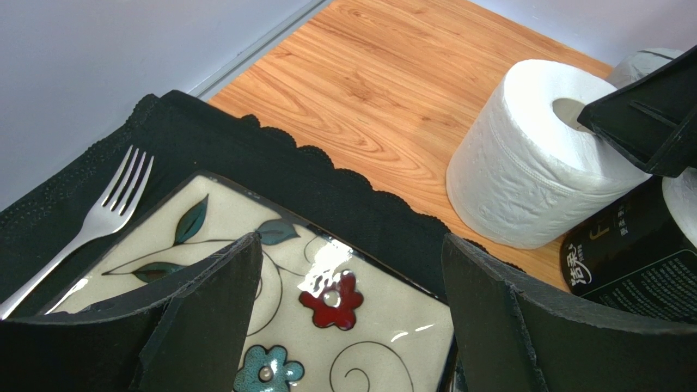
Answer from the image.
<question>Exercise: find the lateral displacement from the fingertips to the black-wrapped roll at (x=630, y=261).
a) right 18.1 centimetres
b) left 18.1 centimetres</question>
<answer>a</answer>
<question>After a 3 centimetres push forward along its pointing axis, is the end effector still shy of the fork at (x=90, y=229)?
a) Yes
b) No</question>
<answer>a</answer>
<question>Fingertips to the flowered plate at (x=305, y=341), what's the distance?
a) 9.5 centimetres
b) 18.7 centimetres
c) 26.2 centimetres
d) 13.3 centimetres</question>
<answer>a</answer>
<question>Given the gripper's current pointing direction, how far ahead of the fingertips is the black-wrapped roll at (x=630, y=261)?
a) 3.5 centimetres
b) 7.2 centimetres</question>
<answer>a</answer>
<question>Relative to the gripper, how far over to the left or right is the fork at (x=90, y=229)?
a) right 17.4 centimetres
b) left 17.4 centimetres</question>
<answer>b</answer>
